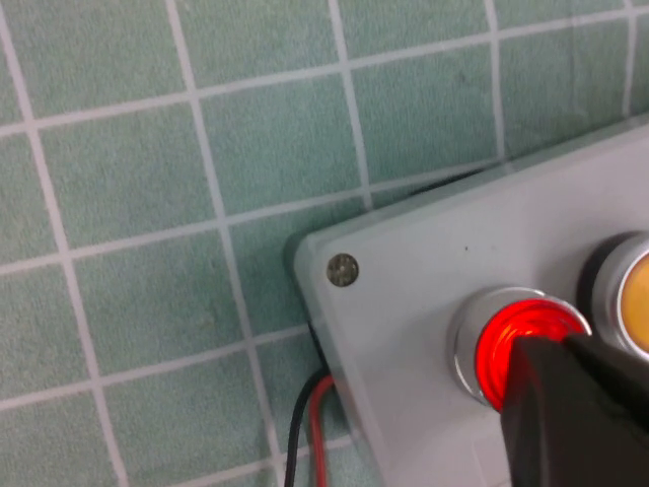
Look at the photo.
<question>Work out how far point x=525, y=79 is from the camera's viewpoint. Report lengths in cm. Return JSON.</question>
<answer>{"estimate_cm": 19.8}</answer>
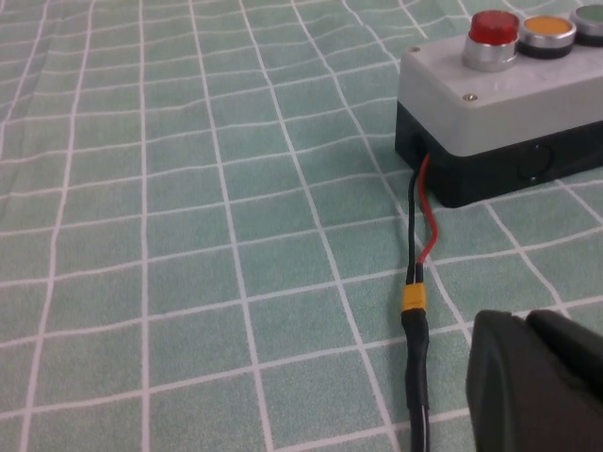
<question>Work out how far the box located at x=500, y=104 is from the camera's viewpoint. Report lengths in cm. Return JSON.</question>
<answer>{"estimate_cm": 28.9}</answer>
